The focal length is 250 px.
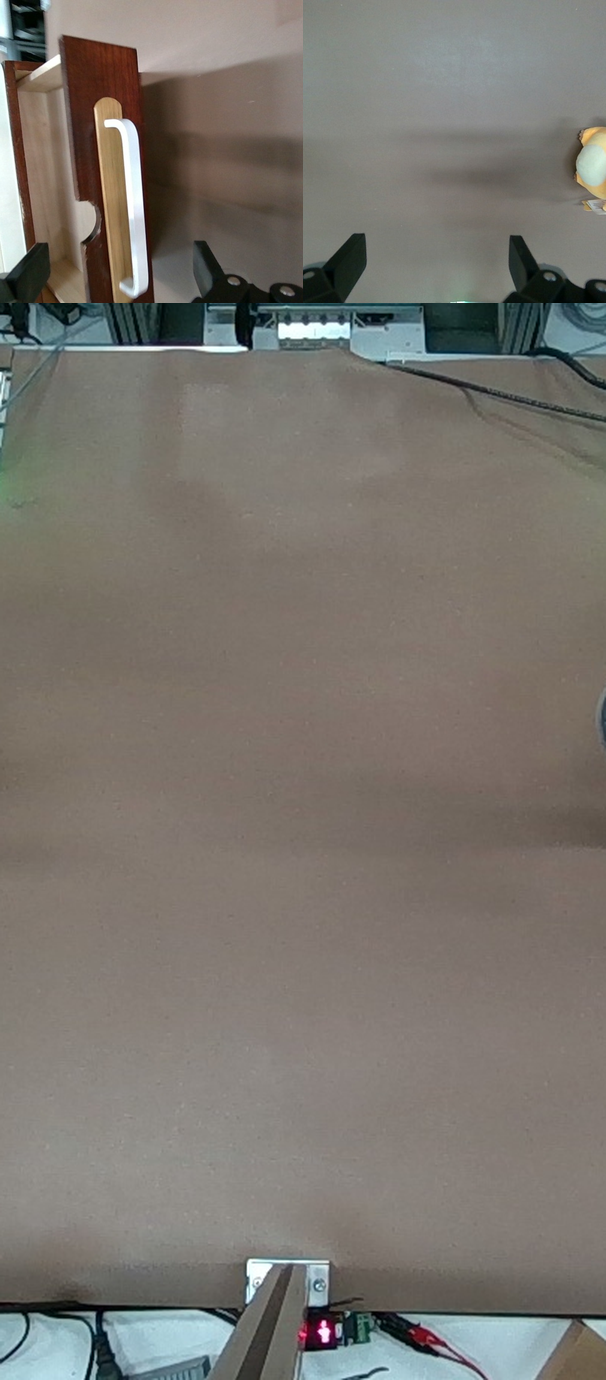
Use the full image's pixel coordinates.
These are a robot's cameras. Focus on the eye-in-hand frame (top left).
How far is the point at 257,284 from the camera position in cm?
29.5

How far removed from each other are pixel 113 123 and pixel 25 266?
0.130m

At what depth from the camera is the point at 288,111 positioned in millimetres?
249

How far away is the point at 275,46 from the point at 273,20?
25 mm

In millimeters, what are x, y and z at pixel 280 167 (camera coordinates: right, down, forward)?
(134, 17, 262)

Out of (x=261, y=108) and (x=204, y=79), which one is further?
(x=204, y=79)

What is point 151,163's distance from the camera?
419 millimetres

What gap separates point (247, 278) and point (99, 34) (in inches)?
19.28

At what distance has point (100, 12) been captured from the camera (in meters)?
0.478

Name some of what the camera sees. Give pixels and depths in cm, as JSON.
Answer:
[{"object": "handle", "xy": [134, 209], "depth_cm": 21.3}]

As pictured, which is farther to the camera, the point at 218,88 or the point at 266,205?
the point at 218,88

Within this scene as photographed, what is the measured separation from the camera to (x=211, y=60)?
0.307 meters

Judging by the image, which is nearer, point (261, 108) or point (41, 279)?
point (41, 279)

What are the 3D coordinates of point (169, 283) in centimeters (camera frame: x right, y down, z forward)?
(3.1, 22.8, 42.1)

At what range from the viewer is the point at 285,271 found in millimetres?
269

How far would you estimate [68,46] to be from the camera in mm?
197

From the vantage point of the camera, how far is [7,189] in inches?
11.58

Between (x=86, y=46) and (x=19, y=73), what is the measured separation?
0.448 feet
